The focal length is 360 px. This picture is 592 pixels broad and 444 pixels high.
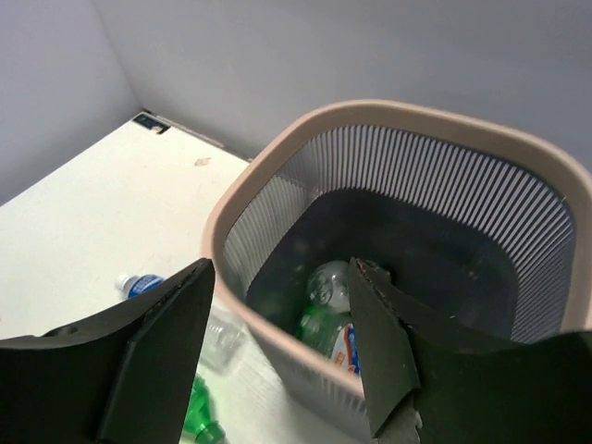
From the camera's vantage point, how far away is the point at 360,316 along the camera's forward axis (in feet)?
0.420

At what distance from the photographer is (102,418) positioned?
6.8cm

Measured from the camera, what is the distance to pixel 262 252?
348 mm

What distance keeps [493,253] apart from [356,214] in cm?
15.1

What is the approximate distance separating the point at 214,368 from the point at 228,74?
496 millimetres

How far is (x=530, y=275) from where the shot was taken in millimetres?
312

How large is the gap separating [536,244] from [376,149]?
16.8 cm

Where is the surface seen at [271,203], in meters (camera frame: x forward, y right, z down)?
(0.334, -0.023, -0.022)

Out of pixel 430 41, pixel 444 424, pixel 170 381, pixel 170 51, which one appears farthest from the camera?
pixel 170 51

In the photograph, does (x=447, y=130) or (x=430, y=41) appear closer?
(x=447, y=130)

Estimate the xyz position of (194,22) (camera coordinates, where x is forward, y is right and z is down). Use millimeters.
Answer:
(613, -174, -350)

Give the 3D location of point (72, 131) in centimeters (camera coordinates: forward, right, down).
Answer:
(83.5, -52.1, -22.3)

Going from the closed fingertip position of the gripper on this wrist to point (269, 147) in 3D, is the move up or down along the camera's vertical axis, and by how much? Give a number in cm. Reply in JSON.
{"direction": "up", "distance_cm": 8.6}

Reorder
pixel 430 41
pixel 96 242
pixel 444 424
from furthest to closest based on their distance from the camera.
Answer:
pixel 96 242 → pixel 430 41 → pixel 444 424

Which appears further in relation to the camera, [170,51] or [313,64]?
[170,51]

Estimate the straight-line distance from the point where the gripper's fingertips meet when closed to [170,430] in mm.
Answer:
69

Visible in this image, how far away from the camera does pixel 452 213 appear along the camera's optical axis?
375 mm

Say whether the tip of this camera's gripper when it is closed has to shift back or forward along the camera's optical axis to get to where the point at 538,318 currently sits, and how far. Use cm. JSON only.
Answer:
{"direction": "forward", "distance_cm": 11.4}

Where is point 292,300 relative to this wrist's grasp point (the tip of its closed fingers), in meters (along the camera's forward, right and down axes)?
(0.311, 0.002, 0.075)

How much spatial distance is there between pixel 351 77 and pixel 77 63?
2.110 ft

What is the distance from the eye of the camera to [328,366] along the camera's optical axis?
0.193 m

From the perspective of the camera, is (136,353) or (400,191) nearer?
(136,353)

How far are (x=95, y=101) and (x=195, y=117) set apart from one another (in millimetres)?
254

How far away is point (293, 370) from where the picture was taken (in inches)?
10.27

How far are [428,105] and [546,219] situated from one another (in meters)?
0.223

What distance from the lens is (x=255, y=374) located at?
48.8 cm

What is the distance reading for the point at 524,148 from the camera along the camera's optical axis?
0.295 metres
